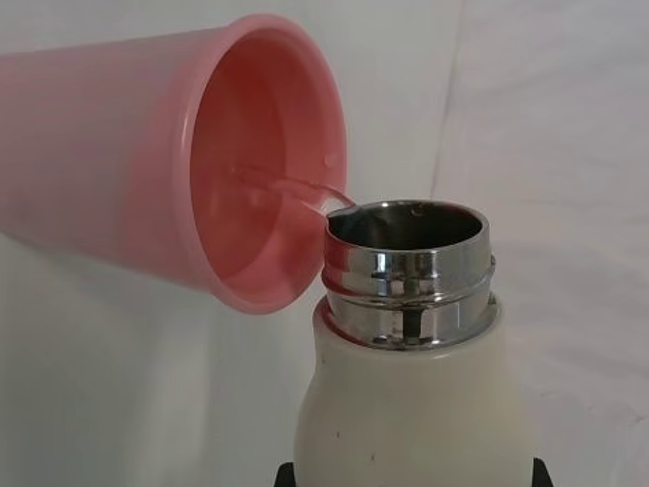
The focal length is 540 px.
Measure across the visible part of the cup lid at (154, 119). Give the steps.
Real size ≈ 5.4 cm
Endpoints: (111, 261), (181, 33)
Size in the image = sqrt((181 - 111)^2 + (261 - 33)^2) = 239 px
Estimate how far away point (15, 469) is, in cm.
17.2
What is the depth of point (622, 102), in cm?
47.0
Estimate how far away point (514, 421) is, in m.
0.141
